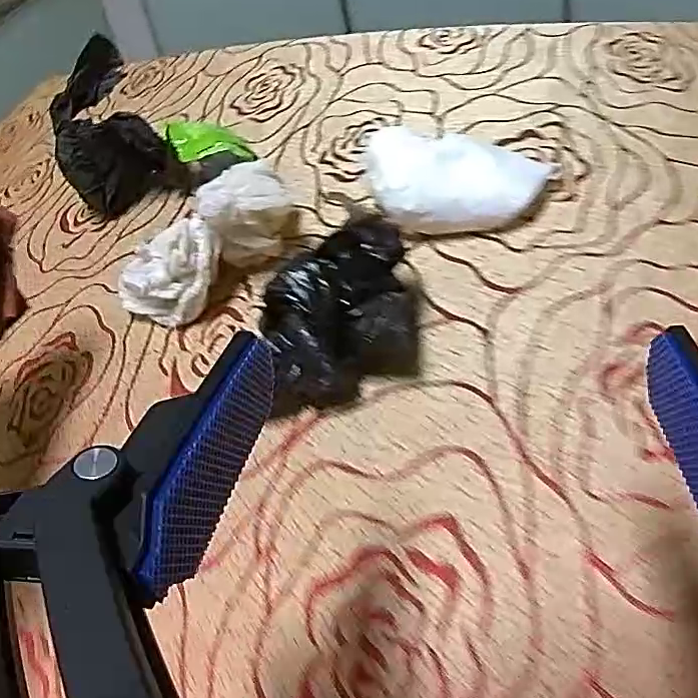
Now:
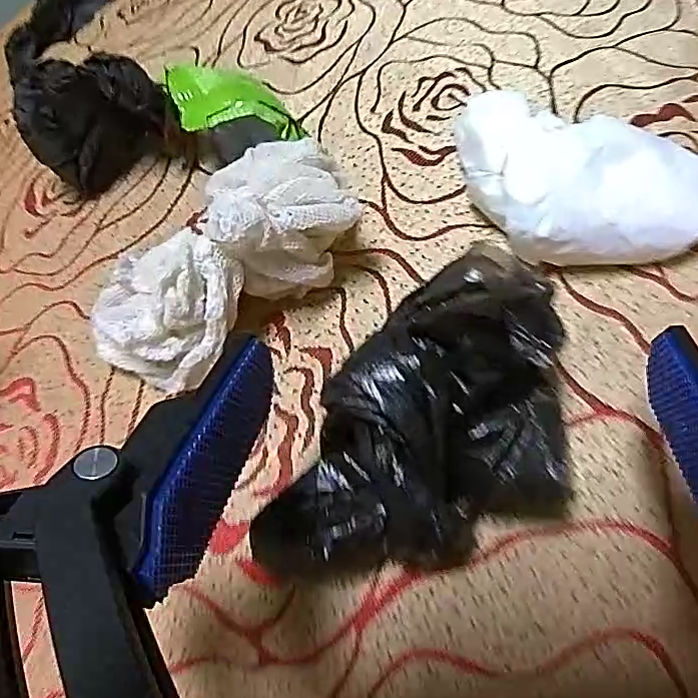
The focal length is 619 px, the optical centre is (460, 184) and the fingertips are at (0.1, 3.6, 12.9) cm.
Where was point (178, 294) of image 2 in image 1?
[180, 252]
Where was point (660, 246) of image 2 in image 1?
[492, 215]
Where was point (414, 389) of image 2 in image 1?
[313, 281]
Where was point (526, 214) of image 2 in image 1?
[397, 196]
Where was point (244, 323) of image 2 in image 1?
[223, 282]
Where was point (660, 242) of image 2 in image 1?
[491, 212]
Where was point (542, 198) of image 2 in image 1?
[407, 186]
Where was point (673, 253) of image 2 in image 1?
[504, 221]
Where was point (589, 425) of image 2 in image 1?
[440, 326]
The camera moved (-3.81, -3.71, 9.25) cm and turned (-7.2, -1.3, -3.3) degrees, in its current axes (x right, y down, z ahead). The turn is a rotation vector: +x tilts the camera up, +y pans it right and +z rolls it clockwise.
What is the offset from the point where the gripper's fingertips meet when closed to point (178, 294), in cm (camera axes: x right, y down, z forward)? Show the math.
In image 1: (180, 252)
Lens distortion: significant, but it mostly cancels in the depth
With the camera's turn undone = (180, 252) rotated by (7.2, 1.3, 3.3) degrees = (197, 158)
Parallax in y = 158 - 294 = -136 px
Pixels from centre = 158 - 184 = -26 px
Depth = (focal length × move down - pixels from centre × move ahead) / parallax = (619 × (-3.71) - (-26) × 9.25) / (-136) = (-2296.49 - (-240.5)) / (-136) = -2055.99 / (-136) = 15.1 cm
Right of the camera ≈ -7.5 cm
Down from the camera ≈ 3.0 cm
From the fingertips = (right, down, depth) - fingertips = (-7.5, 3.0, 15.1) - (0.1, 3.6, 12.9) = (-7.6, -0.6, 2.2) cm
Is that point where the fingertips would close? no
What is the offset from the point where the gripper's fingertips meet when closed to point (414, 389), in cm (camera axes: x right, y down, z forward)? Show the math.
In image 1: (313, 281)
Lens distortion: small
With the camera's turn undone = (313, 281) rotated by (7.2, 1.3, 3.3) degrees = (326, 194)
Parallax in y = 194 - 389 = -195 px
Pixels from centre = 194 - 184 = 10 px
Depth = (focal length × move down - pixels from centre × move ahead) / parallax = (619 × (-3.71) - 10 × 9.25) / (-195) = (-2296.49 - 92.5) / (-195) = -2388.99 / (-195) = 12.3 cm
Right of the camera ≈ -1.0 cm
Down from the camera ≈ 4.3 cm
From the fingertips = (right, down, depth) - fingertips = (-1.0, 4.3, 12.3) - (0.1, 3.6, 12.9) = (-1.1, 0.7, -0.6) cm
Is that point where the fingertips would close? yes
